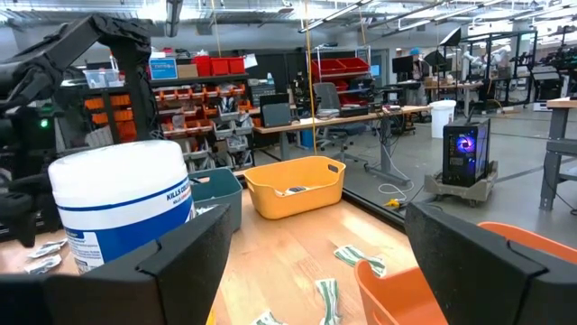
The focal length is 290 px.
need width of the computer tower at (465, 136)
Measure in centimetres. 37.8cm
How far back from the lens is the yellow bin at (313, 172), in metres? 0.711m
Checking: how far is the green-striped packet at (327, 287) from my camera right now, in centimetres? 37.1cm
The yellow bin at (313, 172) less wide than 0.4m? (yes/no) Yes
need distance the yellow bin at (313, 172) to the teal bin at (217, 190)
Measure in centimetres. 23.0cm
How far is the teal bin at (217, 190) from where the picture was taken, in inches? 26.7in
